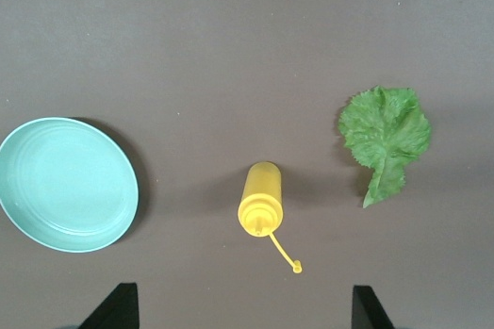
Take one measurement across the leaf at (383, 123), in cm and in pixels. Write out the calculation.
True size ≈ 14.2 cm
Edges: (372, 89), (403, 186)
Size in pixels = √((403 − 372)² + (186 − 89)²) = 102 px
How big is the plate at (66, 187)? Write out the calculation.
True size ≈ 19.9 cm
Edges: (13, 132), (119, 238)
Size in pixels = √((119 − 13)² + (238 − 132)²) = 150 px
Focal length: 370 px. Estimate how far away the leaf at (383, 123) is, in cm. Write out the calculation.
Depth = focal length × true size ÷ size in pixels = 370 × 14.2 ÷ 102 = 51.5 cm
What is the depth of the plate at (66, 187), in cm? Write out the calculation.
Depth = focal length × true size ÷ size in pixels = 370 × 19.9 ÷ 150 = 49.1 cm
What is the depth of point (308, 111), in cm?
49.1
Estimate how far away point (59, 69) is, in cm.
48.0
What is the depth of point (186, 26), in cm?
46.3
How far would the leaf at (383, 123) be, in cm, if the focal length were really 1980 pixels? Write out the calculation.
Depth = focal length × true size ÷ size in pixels = 1980 × 14.2 ÷ 102 = 275.6 cm
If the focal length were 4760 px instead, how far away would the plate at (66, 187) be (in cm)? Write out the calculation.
Depth = focal length × true size ÷ size in pixels = 4760 × 19.9 ÷ 150 = 631.5 cm
